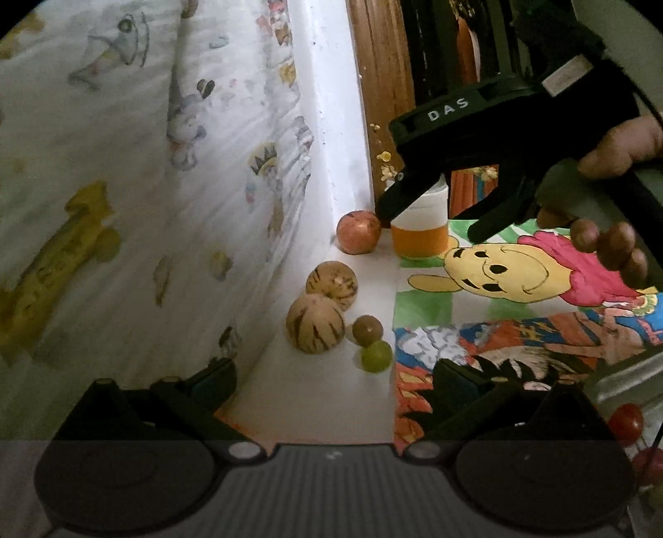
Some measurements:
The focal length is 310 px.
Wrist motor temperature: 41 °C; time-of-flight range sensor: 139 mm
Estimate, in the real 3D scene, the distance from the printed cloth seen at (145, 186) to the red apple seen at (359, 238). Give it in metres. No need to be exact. 0.33 m
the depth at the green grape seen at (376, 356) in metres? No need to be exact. 0.24 m
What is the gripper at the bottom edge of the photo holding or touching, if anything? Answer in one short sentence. It doesn't appear to be holding or touching anything.
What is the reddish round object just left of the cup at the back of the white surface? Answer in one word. Apple
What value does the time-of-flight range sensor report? It reports 139 mm.
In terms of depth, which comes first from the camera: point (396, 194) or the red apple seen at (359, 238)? Point (396, 194)
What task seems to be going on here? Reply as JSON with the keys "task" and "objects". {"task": "picking up or sorting fruit with hand-held grippers", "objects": "round fruits"}
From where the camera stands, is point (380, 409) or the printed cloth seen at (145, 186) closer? The printed cloth seen at (145, 186)
